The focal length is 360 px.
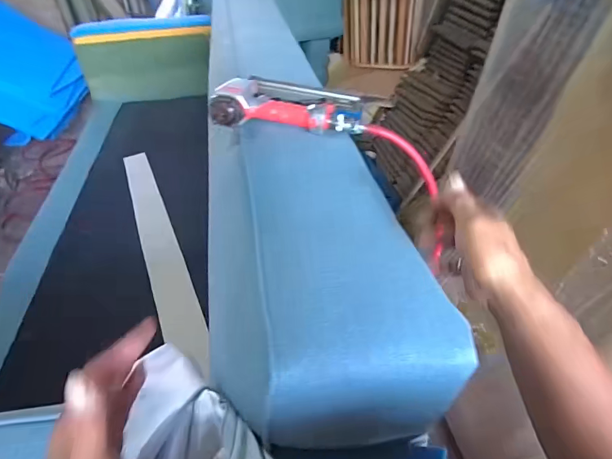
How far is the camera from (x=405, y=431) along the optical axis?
1.000ft

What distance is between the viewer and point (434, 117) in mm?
2299

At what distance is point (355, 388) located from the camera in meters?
0.284

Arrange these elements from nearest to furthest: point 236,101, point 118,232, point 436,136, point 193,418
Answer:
1. point 193,418
2. point 236,101
3. point 118,232
4. point 436,136

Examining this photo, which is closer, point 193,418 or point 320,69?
point 193,418

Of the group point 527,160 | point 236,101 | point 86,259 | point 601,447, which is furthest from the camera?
point 86,259

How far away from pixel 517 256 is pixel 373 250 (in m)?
0.125

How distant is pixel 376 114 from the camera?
2.566 m

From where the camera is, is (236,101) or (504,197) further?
(504,197)

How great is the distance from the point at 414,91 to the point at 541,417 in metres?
2.383

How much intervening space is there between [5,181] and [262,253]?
2.611 metres

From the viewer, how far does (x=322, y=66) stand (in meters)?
2.448

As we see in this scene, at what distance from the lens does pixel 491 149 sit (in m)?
0.895

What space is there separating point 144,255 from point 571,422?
968 mm

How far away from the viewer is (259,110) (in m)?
0.530

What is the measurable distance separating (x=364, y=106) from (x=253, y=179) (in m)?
2.291

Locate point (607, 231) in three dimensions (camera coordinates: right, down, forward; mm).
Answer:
(531, 4, 640)

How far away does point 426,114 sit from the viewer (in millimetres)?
2339

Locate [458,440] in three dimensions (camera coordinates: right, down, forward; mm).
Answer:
(521, 721, 1245)

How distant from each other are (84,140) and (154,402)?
1443mm

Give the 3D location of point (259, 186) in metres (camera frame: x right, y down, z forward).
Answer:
(-0.057, -0.052, 0.442)

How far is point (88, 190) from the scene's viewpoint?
1279mm

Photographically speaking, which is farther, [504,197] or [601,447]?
[504,197]
